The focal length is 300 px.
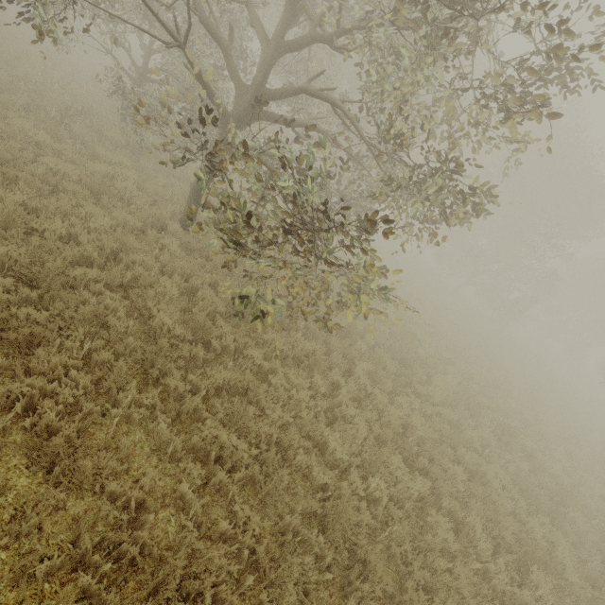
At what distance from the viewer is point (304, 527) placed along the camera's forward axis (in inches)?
165

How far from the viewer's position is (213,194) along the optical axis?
16.8 feet

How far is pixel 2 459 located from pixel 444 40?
8391 mm

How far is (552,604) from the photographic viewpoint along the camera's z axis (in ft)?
17.3

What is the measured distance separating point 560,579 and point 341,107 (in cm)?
1063

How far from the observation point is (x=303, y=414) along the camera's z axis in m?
5.56

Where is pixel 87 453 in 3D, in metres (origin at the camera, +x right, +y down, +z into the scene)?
(-2.44, 1.71, 3.43)

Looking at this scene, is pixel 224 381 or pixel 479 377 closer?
pixel 224 381

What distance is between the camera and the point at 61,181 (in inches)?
297

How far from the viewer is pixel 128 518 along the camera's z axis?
3.06 meters

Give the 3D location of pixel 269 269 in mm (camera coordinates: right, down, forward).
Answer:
(-1070, -1070, 9922)

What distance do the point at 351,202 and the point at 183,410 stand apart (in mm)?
8809

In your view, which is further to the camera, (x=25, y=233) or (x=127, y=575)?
(x=25, y=233)

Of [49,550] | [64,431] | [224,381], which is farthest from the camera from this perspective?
[224,381]

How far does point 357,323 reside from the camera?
9.88 meters

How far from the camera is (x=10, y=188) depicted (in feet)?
20.8

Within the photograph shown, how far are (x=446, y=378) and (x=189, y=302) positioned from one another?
9.29m

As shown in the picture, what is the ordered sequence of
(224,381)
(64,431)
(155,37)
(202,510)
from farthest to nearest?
(155,37)
(224,381)
(202,510)
(64,431)

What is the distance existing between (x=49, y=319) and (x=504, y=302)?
28.2 meters

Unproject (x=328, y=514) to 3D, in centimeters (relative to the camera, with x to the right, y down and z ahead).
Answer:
(38, 312, 445)

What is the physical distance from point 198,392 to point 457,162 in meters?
5.86

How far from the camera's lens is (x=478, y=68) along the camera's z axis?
23359mm

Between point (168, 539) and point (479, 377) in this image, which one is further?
point (479, 377)
